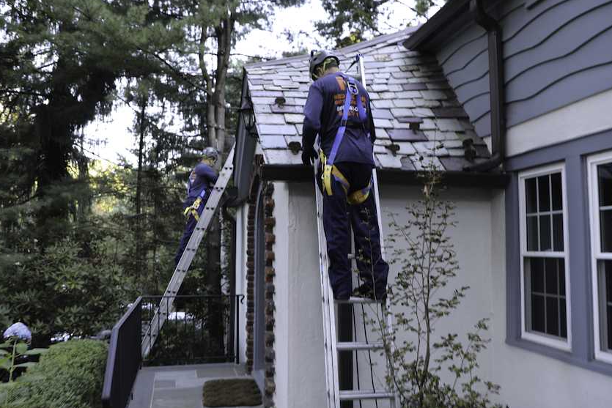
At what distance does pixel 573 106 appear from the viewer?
4.27m

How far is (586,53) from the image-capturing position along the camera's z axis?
13.6 feet

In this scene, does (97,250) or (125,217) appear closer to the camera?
(97,250)

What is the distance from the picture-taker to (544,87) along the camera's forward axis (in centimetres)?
459

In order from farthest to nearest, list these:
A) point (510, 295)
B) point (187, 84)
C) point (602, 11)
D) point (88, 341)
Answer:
1. point (187, 84)
2. point (88, 341)
3. point (510, 295)
4. point (602, 11)

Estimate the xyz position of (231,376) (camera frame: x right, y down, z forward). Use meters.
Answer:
(-1.03, 2.37, 7.08)

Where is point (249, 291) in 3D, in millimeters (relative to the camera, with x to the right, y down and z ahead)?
(-810, 1249, 7408)

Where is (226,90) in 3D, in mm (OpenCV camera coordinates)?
(-2230, -3195, 14550)

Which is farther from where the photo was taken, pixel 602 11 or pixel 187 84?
pixel 187 84

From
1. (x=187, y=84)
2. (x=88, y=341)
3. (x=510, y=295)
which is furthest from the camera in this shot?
(x=187, y=84)

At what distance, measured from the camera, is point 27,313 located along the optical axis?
8936 mm

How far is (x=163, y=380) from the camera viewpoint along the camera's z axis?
679 cm

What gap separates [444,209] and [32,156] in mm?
10088

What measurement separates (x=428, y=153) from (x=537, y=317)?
1809 millimetres

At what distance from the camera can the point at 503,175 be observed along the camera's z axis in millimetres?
4996

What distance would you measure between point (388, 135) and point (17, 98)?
10.3 meters

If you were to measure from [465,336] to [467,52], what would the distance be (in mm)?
3120

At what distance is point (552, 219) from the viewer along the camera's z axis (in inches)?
180

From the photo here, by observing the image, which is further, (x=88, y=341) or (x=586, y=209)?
(x=88, y=341)

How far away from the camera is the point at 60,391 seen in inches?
174

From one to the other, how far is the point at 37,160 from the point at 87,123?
1.43 meters

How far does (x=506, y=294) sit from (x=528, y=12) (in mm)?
2622

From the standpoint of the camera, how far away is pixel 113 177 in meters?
13.6
